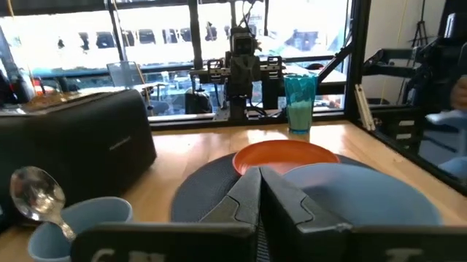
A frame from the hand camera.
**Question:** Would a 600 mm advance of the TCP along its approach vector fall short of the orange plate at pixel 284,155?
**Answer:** No

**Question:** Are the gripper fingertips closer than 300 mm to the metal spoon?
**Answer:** Yes

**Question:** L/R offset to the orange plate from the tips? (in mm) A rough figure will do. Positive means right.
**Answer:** 97

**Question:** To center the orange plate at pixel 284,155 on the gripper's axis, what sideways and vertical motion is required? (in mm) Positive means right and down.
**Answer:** (97, 167)

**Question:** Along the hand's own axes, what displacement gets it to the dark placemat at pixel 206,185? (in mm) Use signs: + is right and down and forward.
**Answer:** (-63, 179, 271)

